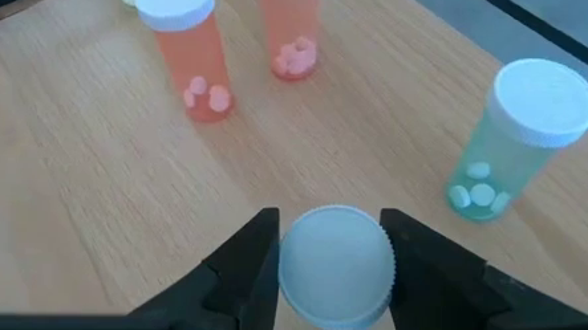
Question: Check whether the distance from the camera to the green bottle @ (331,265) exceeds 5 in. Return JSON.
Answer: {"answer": false}

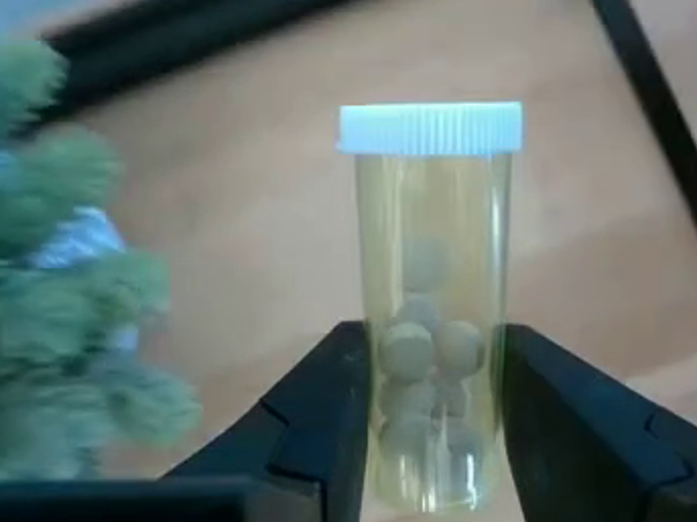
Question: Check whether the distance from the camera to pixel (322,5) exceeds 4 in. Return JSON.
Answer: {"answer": true}

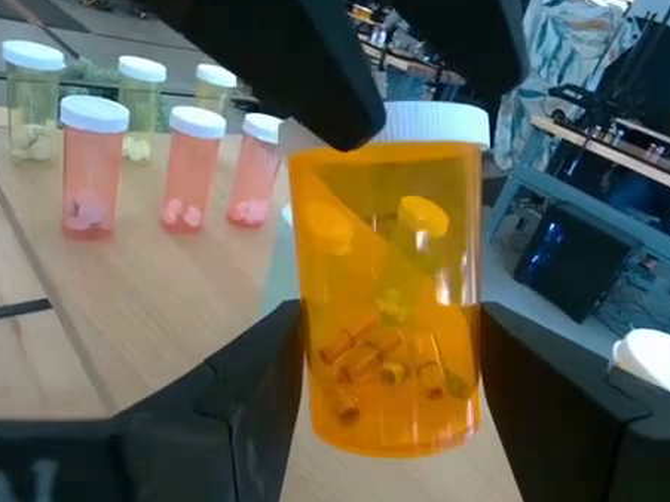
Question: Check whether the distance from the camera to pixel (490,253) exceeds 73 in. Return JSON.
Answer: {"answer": true}

